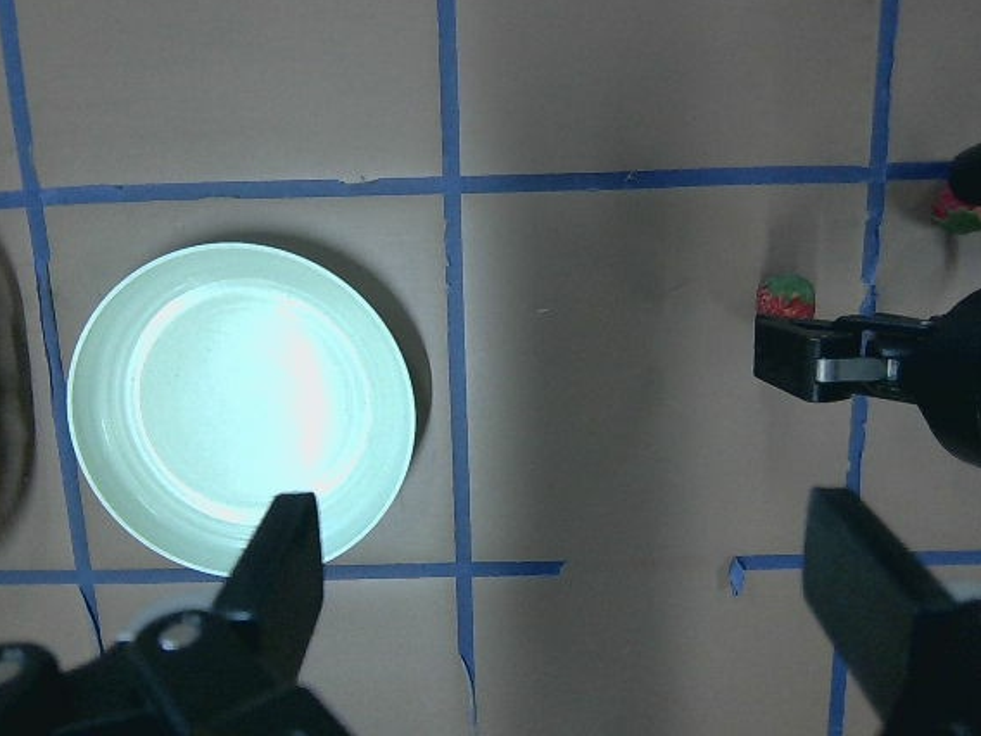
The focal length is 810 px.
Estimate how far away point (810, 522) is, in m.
0.145
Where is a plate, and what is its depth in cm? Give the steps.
Location: (237, 377)
Edge pixels: (69, 428), (410, 383)
Size in pixels = √((410 - 69)² + (428 - 383)²) = 344 px
True size ≈ 19.6 cm
Distance = focal length × true size / size in pixels = 810 × 19.6 / 344 = 46.2 cm
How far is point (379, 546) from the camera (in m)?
0.499
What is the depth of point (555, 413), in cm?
48.0
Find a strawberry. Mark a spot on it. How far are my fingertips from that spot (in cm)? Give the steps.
Where the fingertips would meet: at (560, 514), depth ≈ 15.9 cm
Strawberry: at (786, 296), depth ≈ 44.2 cm
Forward = object depth - fingertip depth = 44.2 - 15.9 = 28.3 cm
Right of the fingertips ≈ 14.4 cm
Down from the fingertips ≈ -5.1 cm
Straight-line distance = √(forward² + right² + down²) = √(28.3² + 14.4² + (-5.1)²) = 32.2 cm
